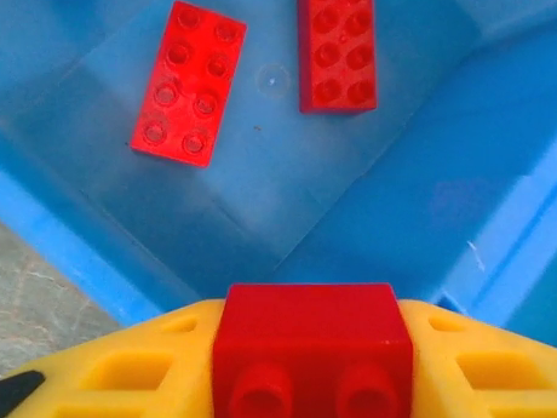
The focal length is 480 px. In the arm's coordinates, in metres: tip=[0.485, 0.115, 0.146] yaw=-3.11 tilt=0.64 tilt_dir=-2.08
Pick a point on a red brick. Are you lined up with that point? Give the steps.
Red brick: pixel (311, 347)
Spot straight below the gripper: (311, 324)
Gap right in the picture ≈ -0.009 m
Gap up in the picture ≈ 0.003 m
Picture right, in the arm's axes = (cos(yaw), sin(yaw)) = (cos(-3.11), sin(-3.11)) = (-1.000, -0.032)
Picture up, in the arm's axes = (-sin(yaw), cos(yaw)) = (0.032, -1.000)
Move = gap right × picture right + gap up × picture up = -0.009 × (-1.000, -0.032) + 0.003 × (0.032, -1.000) = (0.009, -0.003) m
Goal = tip + move = (0.485, 0.115) + (0.009, -0.003) = (0.494, 0.112) m
Distance to move = √(0.009² + (-0.003)²) = 0.009 m
Lined up (within 0.02 m)? 0.009 < 0.02, so yes
